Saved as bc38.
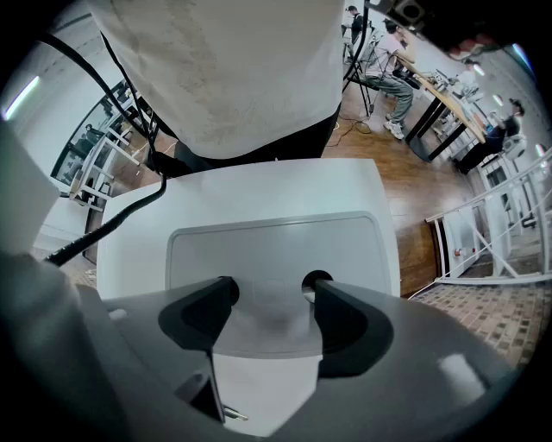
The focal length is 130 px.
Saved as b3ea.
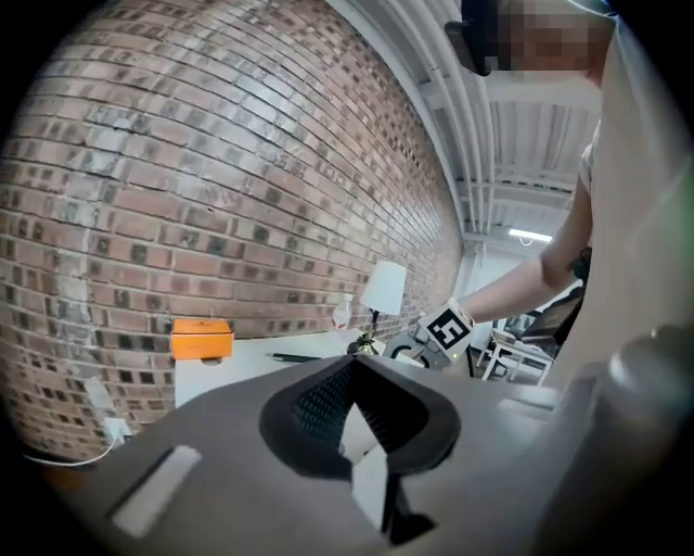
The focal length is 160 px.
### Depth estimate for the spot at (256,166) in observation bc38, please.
~15.1 centimeters.

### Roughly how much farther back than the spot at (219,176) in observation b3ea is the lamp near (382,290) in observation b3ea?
~23.4 centimeters.

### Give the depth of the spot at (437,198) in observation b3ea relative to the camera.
~159.4 centimeters.

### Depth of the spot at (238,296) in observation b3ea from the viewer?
~43.7 centimeters.

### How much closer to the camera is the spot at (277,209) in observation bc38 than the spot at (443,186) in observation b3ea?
159.7 centimeters.

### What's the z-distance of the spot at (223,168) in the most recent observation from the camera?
~32.7 centimeters.

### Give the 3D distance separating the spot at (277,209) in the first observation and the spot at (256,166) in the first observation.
~6.2 centimeters.

